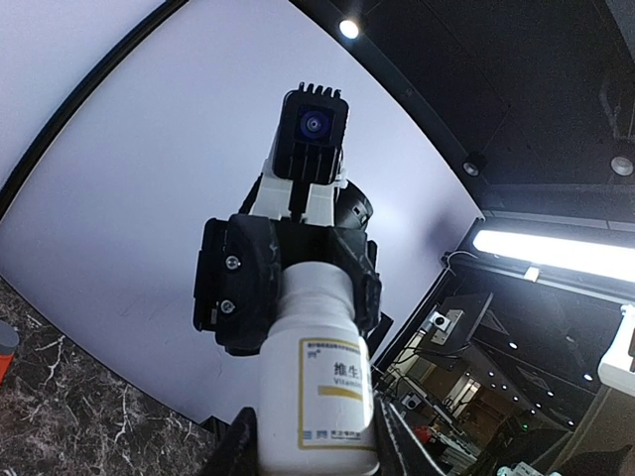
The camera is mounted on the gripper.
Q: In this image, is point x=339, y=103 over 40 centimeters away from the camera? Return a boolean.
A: false
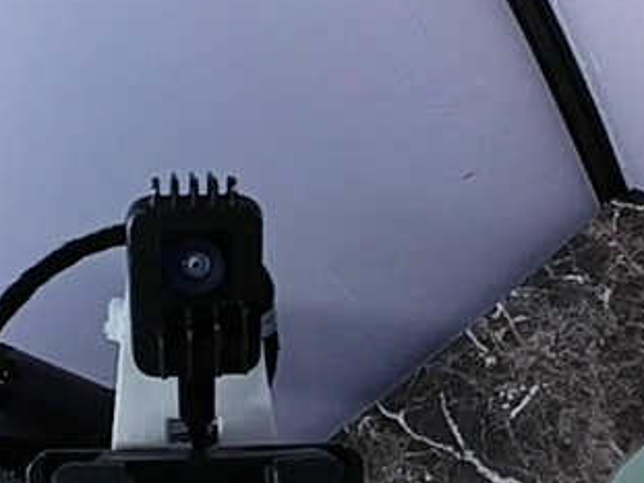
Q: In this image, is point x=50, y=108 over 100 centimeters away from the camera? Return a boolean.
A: false
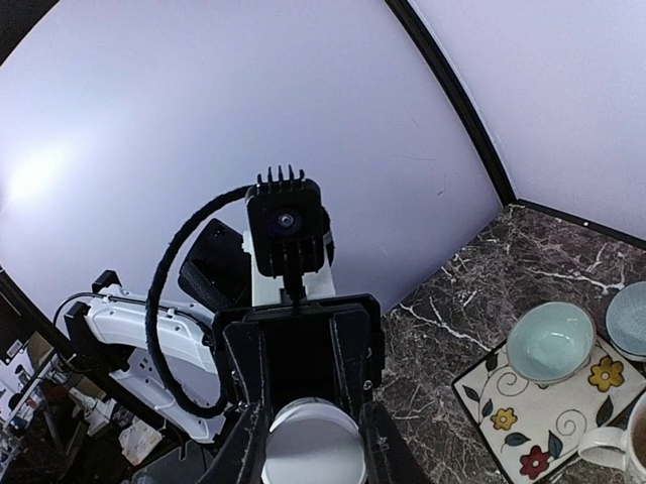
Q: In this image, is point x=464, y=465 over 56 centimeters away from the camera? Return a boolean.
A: false
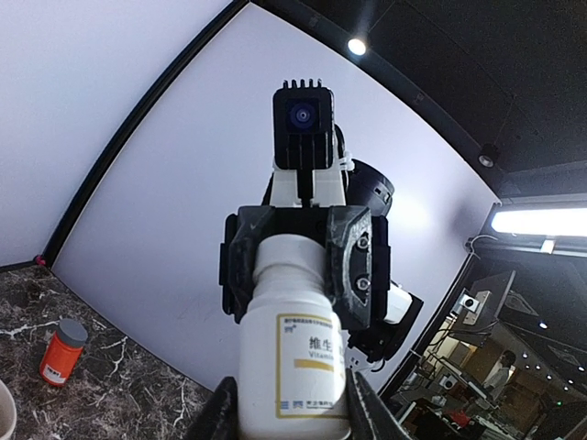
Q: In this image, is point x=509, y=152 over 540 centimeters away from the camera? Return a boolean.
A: false
